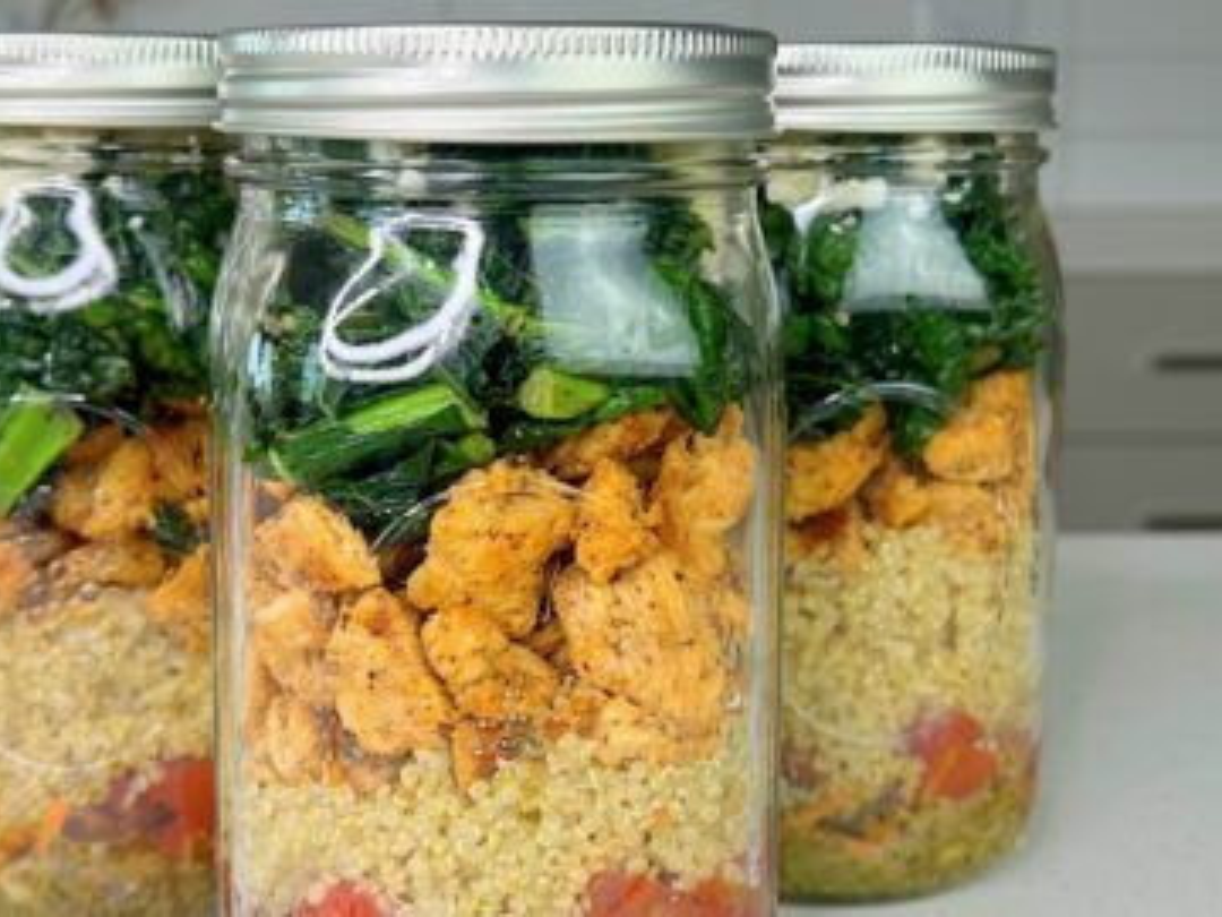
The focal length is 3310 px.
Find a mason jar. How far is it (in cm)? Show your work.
Location: (911, 460)
Endpoints: (904, 894), (918, 45)
Size in the image = √((918 - 904)² + (894 - 45)²) = 849 px
Real size ≈ 16.7 cm
Distance from the camera = focal length × real size / size in the image = 3310 × 16.7 / 849 = 65.1 cm
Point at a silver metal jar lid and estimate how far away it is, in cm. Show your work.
Location: (500, 79)
Endpoints: (222, 86), (765, 79)
Size in the image = √((765 - 222)² + (86 - 79)²) = 543 px
Real size ≈ 8.9 cm
Distance from the camera = focal length × real size / size in the image = 3310 × 8.9 / 543 = 54.3 cm
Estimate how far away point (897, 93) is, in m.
0.629
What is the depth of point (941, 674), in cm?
65.7
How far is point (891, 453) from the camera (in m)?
0.644
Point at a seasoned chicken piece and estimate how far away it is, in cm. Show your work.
Location: (646, 643)
Endpoints: (568, 568), (721, 711)
Size in the image = √((721 - 568)² + (711 - 568)²) = 209 px
Real size ≈ 3.6 cm
Distance from the camera = focal length × real size / size in the image = 3310 × 3.6 / 209 = 57.0 cm
